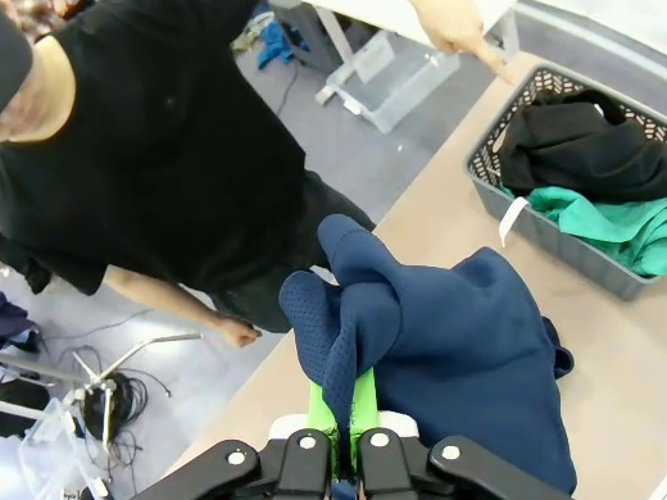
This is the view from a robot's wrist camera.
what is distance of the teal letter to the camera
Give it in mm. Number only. not found
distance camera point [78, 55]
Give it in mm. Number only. 459
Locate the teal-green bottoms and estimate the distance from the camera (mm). [631, 225], 477 millimetres
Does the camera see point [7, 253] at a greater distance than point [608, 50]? yep
